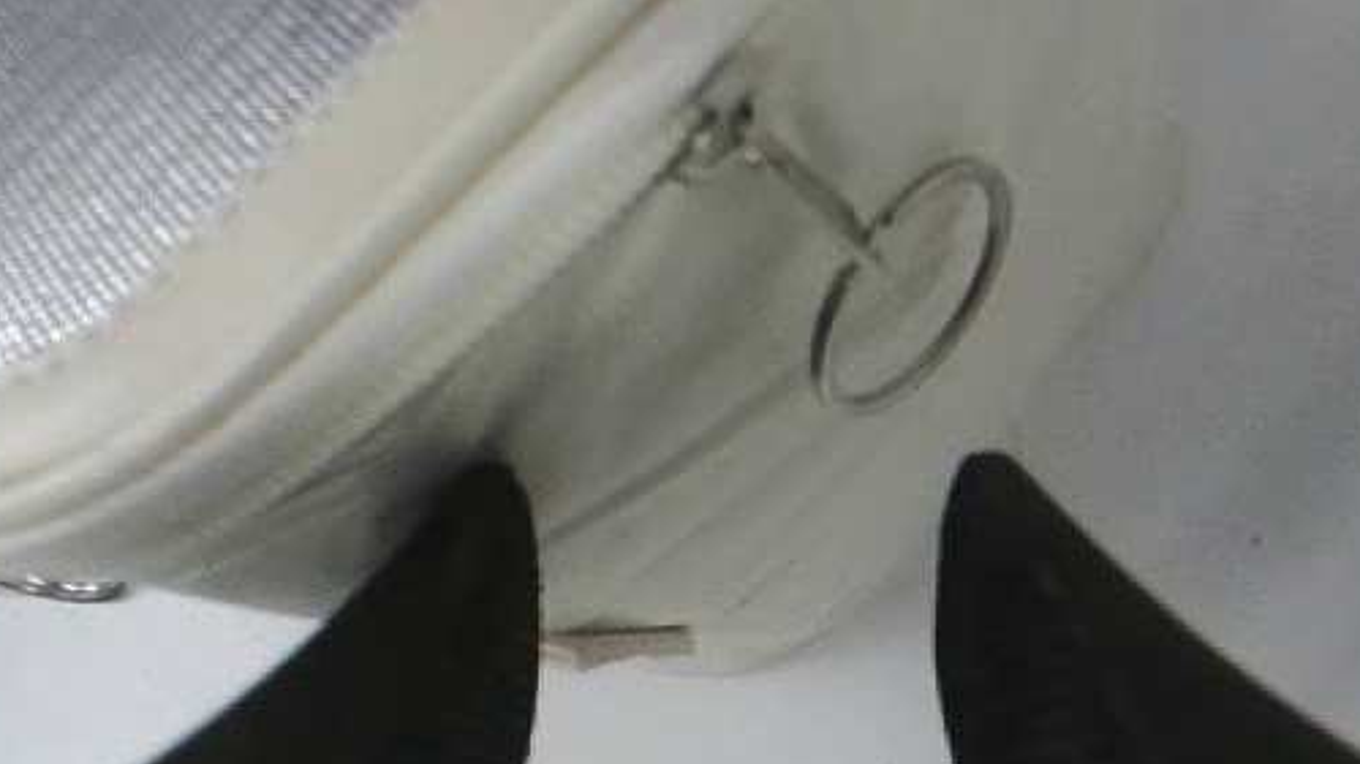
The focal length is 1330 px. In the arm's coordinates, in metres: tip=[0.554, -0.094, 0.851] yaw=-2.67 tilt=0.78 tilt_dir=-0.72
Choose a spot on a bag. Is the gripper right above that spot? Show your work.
Bag: pixel (621, 96)
Spot straight below the gripper: (924, 612)
Gap right in the picture ≈ 0.006 m (measured parallel to the ground, though from here the point appears left of the landing spot)
Gap up in the picture ≈ 0.028 m
Picture right, in the arm's axes = (cos(yaw), sin(yaw)) = (cos(-2.67), sin(-2.67)) = (-0.891, -0.454)
Picture up, in the arm's axes = (-sin(yaw), cos(yaw)) = (0.454, -0.891)
Move = gap right × picture right + gap up × picture up = 0.006 × (-0.891, -0.454) + 0.028 × (0.454, -0.891) = (0.007, -0.028) m
New position = tip + move = (0.554, -0.094) + (0.007, -0.028) = (0.561, -0.122) m
Distance to move = √(0.007² + (-0.028)²) = 0.029 m
Lined up (within 0.02 m)? 0.029 ≥ 0.02, so no
